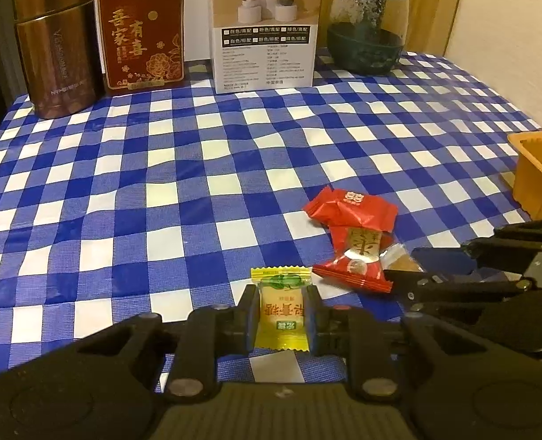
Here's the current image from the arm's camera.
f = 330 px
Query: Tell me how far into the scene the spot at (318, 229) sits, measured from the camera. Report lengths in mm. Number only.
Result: 262
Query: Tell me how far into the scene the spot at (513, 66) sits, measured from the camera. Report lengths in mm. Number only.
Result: 461
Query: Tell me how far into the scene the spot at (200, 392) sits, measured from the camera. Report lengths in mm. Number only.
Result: 60
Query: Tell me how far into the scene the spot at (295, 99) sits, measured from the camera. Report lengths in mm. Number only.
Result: 400
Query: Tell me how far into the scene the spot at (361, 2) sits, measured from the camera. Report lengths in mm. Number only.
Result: 389
